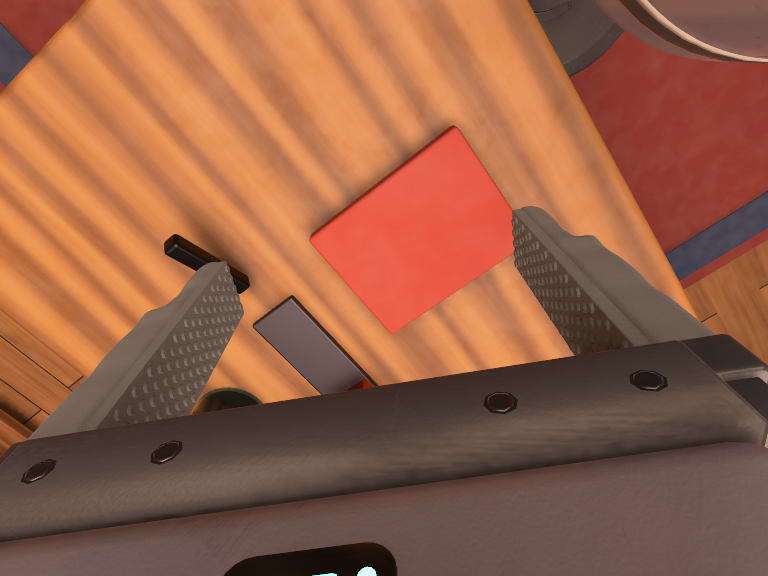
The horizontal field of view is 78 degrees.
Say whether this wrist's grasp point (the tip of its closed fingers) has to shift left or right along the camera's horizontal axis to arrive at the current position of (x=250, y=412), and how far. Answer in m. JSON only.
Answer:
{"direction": "left", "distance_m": 0.017}

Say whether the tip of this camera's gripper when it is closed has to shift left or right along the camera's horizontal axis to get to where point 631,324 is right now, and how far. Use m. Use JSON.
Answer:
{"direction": "right", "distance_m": 0.056}

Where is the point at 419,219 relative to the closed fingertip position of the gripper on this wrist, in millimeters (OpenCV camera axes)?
(40, -58, 279)

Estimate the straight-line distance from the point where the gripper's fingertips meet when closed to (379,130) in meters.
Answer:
0.299

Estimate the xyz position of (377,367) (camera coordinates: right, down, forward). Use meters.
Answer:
(-0.008, 0.094, 0.561)

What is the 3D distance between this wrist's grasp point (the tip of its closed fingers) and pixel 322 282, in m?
0.334

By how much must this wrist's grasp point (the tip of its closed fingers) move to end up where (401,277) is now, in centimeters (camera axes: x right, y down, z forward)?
(2.3, -0.1, 30.4)

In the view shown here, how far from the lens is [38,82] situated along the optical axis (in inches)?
16.71

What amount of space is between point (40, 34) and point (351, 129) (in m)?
1.014

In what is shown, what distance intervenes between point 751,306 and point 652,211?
1.572 ft

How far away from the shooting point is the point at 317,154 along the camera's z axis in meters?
0.457

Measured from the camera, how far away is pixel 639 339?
3.66 inches

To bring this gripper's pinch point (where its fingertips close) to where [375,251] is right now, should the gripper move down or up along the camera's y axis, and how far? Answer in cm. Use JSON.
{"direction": "up", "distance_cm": 2.7}

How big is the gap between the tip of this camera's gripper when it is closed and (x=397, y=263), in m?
0.298

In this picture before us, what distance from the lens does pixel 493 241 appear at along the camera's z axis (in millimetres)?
476

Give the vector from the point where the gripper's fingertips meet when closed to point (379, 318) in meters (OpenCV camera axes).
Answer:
(0.000, 0.042, 0.323)

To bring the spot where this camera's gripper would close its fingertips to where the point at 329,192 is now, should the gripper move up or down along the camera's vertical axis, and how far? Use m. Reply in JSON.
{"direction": "up", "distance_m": 0.086}

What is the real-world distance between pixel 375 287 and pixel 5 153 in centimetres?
37.6

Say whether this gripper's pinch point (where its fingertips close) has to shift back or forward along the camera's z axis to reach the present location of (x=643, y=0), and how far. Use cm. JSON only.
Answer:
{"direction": "forward", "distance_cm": 12.7}

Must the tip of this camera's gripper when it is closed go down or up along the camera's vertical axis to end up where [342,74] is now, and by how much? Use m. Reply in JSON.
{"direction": "up", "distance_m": 0.184}
